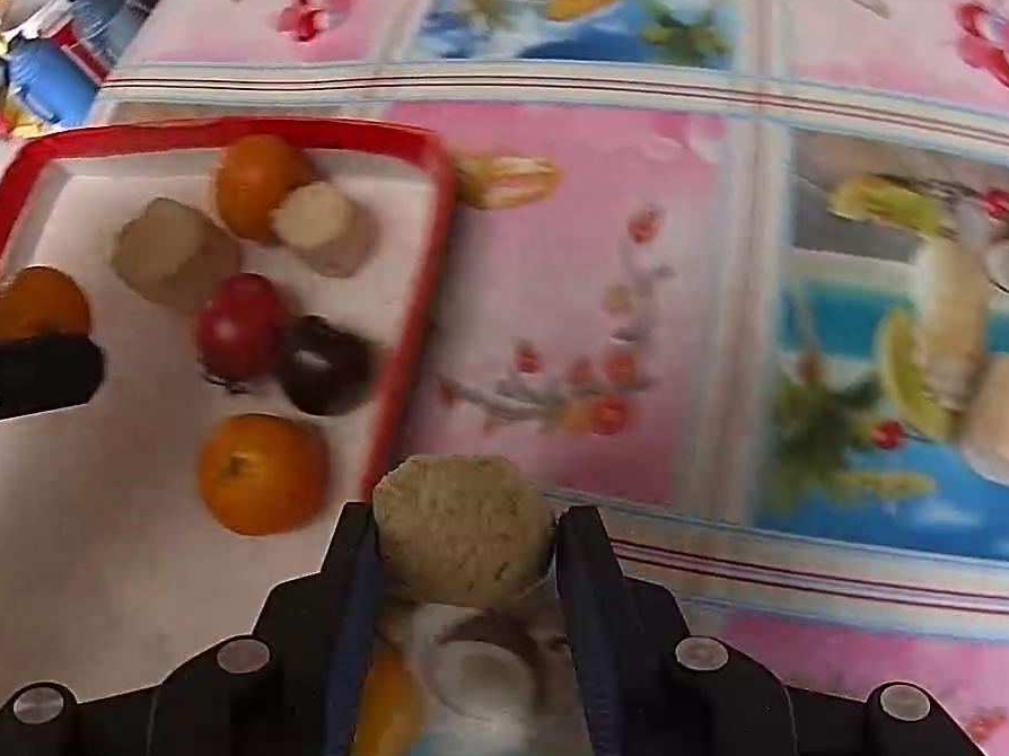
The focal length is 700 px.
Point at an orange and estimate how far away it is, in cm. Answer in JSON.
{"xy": [262, 167], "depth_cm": 21.0}
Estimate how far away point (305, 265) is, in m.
0.23
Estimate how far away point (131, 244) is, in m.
0.21
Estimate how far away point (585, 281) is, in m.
0.20
